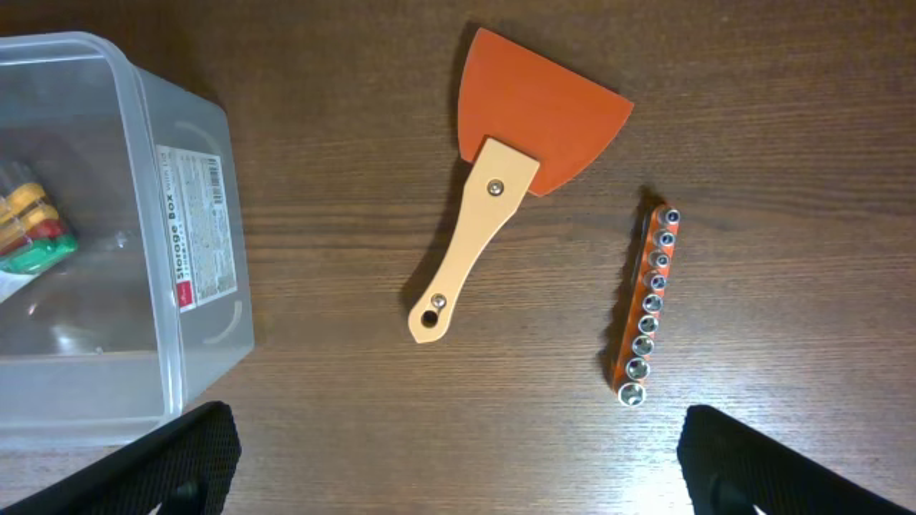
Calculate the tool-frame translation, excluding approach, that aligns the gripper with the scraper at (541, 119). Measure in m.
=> right: 0.049 and up: 0.032
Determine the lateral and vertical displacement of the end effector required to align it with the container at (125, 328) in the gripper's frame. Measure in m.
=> left: 0.229 and down: 0.106
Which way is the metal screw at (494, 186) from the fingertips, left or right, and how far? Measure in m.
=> right: 0.023
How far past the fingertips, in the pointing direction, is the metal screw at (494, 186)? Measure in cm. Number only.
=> 19.5
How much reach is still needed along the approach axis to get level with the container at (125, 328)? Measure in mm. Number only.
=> 195
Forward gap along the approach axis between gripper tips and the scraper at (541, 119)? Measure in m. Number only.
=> 0.205
